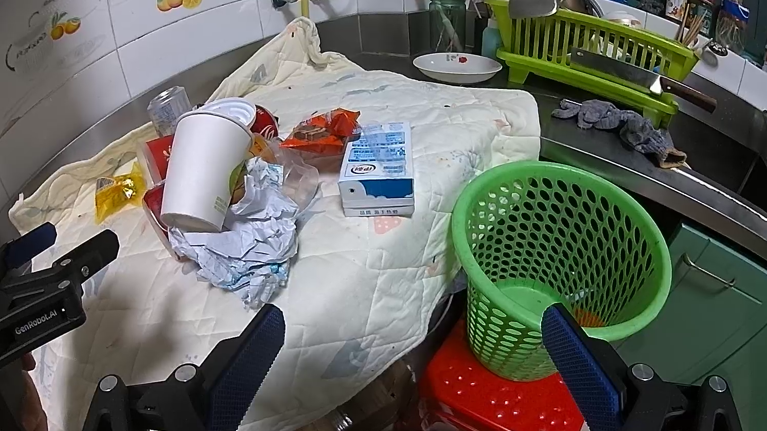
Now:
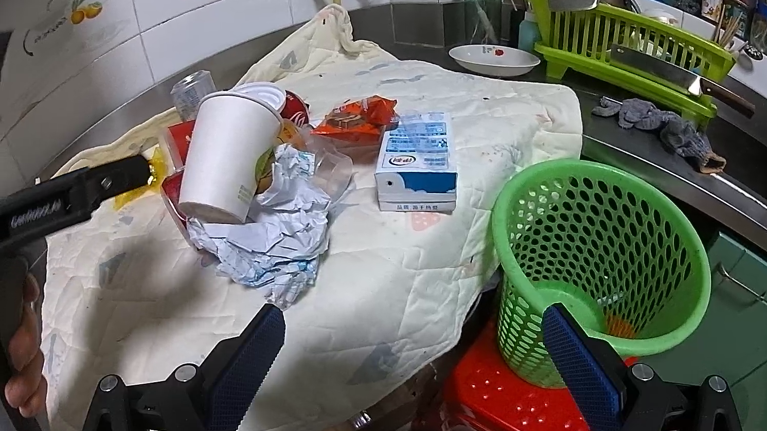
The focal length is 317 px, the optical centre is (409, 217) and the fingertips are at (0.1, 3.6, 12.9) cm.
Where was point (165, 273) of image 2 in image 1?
[148, 282]
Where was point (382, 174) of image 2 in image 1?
[345, 183]
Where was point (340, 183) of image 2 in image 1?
[308, 192]
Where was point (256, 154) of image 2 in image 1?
[230, 167]
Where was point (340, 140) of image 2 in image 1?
[307, 151]
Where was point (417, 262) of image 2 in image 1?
[380, 263]
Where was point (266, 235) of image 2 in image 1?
[241, 242]
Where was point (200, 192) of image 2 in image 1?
[180, 204]
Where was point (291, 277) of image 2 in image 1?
[264, 279]
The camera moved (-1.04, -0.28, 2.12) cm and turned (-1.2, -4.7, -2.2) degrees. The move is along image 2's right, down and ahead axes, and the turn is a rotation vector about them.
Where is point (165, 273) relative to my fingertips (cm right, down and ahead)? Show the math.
In image 1: (148, 282)
Lens distortion: too large to triangulate
Depth by eye ≈ 22.8 cm
Right of the camera ≈ -22.9 cm
Down from the camera ≈ 5.2 cm
Offset = (right, down, depth) − fingertips = (-22.9, 5.2, 22.8) − (0.1, 3.6, 12.9) = (-23.0, 1.6, 9.9) cm
Would the fingertips close on that exact spot? no
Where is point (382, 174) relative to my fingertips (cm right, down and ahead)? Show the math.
In image 1: (345, 183)
Lens distortion: small
Corrected for the turn = (345, 183) rotated by (1.2, 4.7, 2.2) degrees = (373, 175)
Parallax in x = 373 − 382 = -9 px, too small to triangulate
Depth by eye ≈ 24.4 cm
Right of the camera = (x − centre x) × depth / focal length = (382 − 409) × 24.4 / 317 = -2.1 cm
Down from the camera = (y − centre y) × depth / focal length = (174 − 217) × 24.4 / 317 = -3.3 cm
Offset = (right, down, depth) − fingertips = (-2.1, -3.3, 24.4) − (0.1, 3.6, 12.9) = (-2.2, -6.9, 11.5) cm
Would the fingertips close on that exact spot? no
